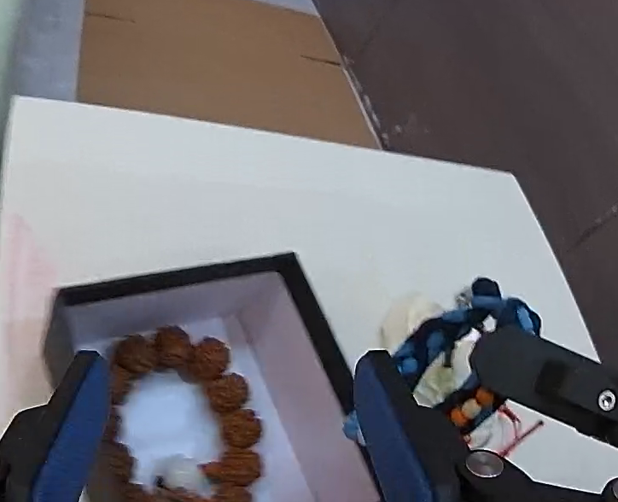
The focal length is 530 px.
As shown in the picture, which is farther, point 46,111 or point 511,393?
point 46,111

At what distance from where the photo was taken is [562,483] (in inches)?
12.16

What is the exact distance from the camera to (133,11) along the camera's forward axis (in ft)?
3.508

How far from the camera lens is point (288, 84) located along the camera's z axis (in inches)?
46.15

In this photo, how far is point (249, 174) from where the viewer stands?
0.321 m

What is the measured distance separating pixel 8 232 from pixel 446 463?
0.220 meters

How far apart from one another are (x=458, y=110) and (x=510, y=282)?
69.8cm

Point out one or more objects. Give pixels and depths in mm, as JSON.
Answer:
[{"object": "white table", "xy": [225, 184], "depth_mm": 306}, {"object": "box", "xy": [302, 305], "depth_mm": 221}]

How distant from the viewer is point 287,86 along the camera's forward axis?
116.4cm

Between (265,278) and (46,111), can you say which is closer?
(265,278)

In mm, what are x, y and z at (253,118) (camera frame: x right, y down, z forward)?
(-110, -272, 1053)

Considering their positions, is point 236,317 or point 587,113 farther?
point 587,113

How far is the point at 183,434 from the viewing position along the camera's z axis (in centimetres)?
21.0

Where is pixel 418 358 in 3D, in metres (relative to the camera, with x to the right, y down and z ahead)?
(0.034, 0.033, 0.159)

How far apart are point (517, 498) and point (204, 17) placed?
129.7 centimetres

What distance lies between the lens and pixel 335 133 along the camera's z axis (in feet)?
3.789

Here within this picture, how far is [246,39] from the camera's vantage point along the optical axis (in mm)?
1203

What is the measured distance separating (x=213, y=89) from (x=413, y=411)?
104.4cm
